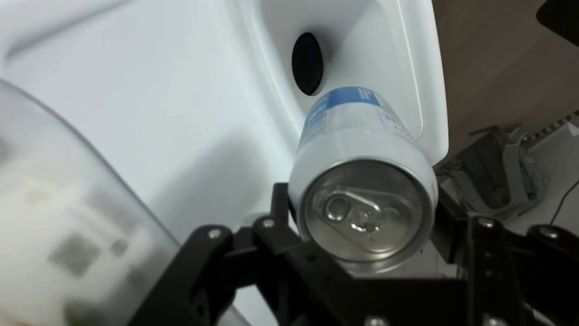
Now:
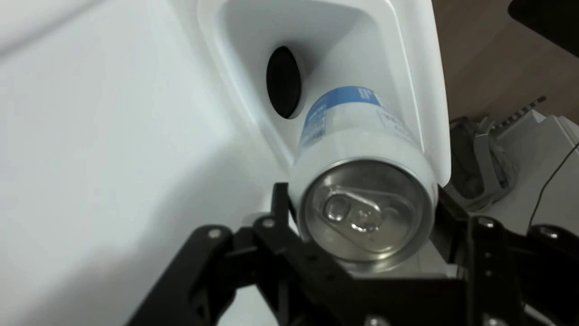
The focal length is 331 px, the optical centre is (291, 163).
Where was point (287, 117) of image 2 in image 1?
[310, 94]
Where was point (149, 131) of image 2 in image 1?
[196, 85]
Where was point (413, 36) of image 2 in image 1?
[414, 21]
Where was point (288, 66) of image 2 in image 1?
[312, 49]
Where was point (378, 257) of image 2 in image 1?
moved
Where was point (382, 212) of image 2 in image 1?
moved
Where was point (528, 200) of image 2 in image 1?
[556, 214]
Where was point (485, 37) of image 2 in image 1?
[521, 46]
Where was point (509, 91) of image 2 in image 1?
[544, 102]
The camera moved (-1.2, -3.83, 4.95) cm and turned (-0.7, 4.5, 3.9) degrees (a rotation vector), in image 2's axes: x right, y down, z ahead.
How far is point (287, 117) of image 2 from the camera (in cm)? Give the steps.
Match in image 1: (310, 94)
Lens distortion: small
Without the rotation = (310, 94) rotated by (0.7, -4.5, -3.9) degrees = (279, 90)
Parallax in y = 90 - 117 = -27 px
Pixels from centre = 90 - 163 = -73 px
Depth = (focal length * move down - pixels from centre * move ahead) / parallax = (331 * (-3.83) - (-73) * 4.95) / (-27) = (-1267.73 - (-361.35)) / (-27) = -906.38 / (-27) = 33.6 cm
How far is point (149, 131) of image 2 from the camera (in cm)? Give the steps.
Match in image 1: (196, 85)
Lens distortion: small
Without the rotation = (196, 85) rotated by (0.7, -4.5, -3.9) degrees = (161, 86)
Parallax in y = 86 - 131 = -45 px
Pixels from centre = 86 - 163 = -77 px
Depth = (focal length * move down - pixels from centre * move ahead) / parallax = (331 * (-3.83) - (-77) * 4.95) / (-45) = (-1267.73 - (-381.15)) / (-45) = -886.58 / (-45) = 19.7 cm
